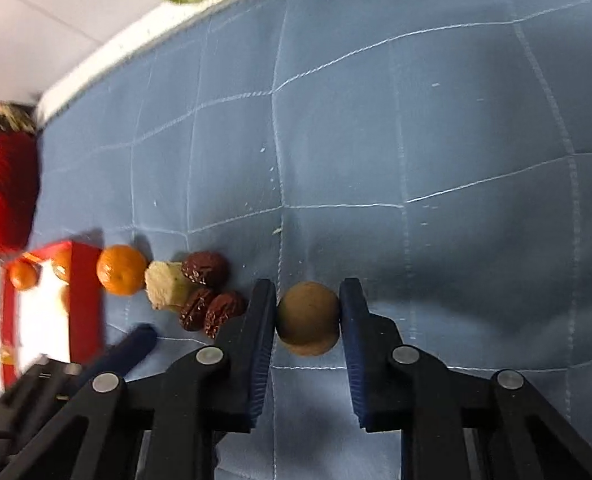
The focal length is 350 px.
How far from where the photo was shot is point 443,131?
12.4 centimetres

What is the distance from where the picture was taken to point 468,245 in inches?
4.58

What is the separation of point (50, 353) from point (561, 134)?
0.431 m

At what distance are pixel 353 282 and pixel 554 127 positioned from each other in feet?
0.314

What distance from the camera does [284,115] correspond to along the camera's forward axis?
0.552 feet

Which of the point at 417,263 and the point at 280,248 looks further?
the point at 280,248

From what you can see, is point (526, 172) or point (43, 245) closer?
point (526, 172)

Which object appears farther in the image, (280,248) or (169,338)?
(169,338)

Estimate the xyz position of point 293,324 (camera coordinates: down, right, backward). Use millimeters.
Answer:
(28, -1, -111)

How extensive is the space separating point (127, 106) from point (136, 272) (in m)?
0.144

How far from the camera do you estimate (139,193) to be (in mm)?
227

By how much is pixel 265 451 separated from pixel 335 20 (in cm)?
22.6

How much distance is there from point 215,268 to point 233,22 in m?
0.164

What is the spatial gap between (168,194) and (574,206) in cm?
21.5

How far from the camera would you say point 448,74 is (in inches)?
4.82

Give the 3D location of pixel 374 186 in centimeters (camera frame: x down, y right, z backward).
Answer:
(-2.1, 3.2, -13.9)

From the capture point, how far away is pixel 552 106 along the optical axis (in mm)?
98

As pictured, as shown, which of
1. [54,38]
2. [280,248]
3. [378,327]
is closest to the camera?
[378,327]

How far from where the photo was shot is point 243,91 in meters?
0.185

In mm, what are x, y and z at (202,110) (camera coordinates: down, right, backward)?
(-80, -59, -202)

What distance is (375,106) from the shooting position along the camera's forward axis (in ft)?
0.461

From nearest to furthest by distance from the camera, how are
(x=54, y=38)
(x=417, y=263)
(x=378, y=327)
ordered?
(x=378, y=327) → (x=417, y=263) → (x=54, y=38)

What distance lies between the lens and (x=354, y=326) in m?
0.092
